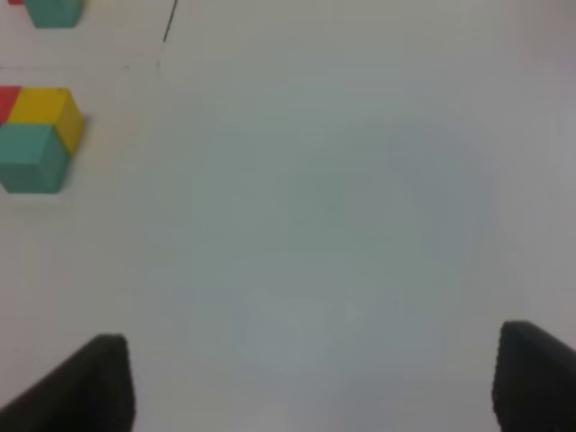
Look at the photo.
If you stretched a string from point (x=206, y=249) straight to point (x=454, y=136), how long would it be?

229 mm.

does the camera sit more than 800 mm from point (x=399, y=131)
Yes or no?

No.

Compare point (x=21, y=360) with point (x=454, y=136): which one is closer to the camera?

Point (x=21, y=360).

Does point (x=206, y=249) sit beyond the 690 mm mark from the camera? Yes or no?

No.

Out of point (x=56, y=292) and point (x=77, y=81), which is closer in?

Point (x=56, y=292).

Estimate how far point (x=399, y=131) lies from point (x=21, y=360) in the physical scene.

334 mm.

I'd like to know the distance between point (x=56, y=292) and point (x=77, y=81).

223 mm.

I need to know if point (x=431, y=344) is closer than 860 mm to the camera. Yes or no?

Yes.

